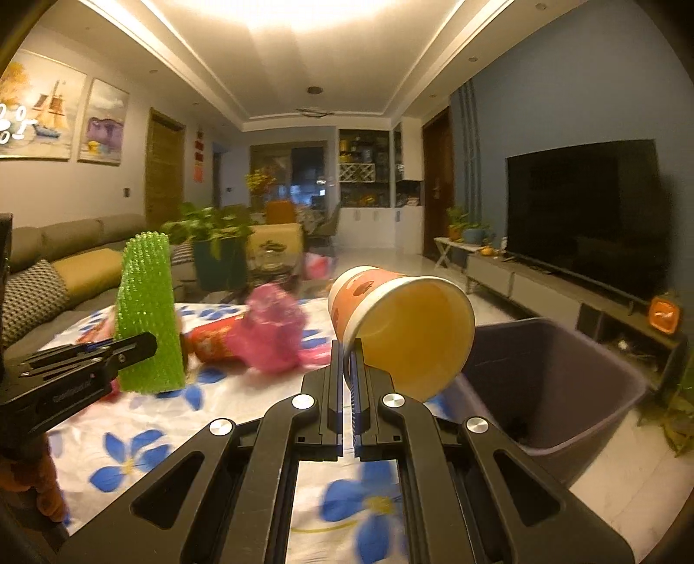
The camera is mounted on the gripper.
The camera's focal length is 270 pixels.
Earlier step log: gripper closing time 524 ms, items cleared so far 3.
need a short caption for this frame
A gripper works over a cluttered table in a living room with a sofa and a TV.
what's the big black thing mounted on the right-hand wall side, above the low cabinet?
It's a flat-screen TV, and it looks switched off.
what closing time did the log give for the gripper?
The log gave a gripper closing time of 524 ms.
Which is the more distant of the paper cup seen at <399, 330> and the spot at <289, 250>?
the spot at <289, 250>
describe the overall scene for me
This is a lit living room with a sofa and paintings on the left and a TV on a blue-grey wall on the right. In front is a table with a floral cover and assorted items, with black gripper jaws reaching in from the bottom. Cabinets and shelves are visible at the far end of the room.
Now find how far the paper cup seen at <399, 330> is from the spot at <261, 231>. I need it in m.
2.20 metres
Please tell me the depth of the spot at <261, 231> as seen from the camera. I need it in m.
2.18 metres
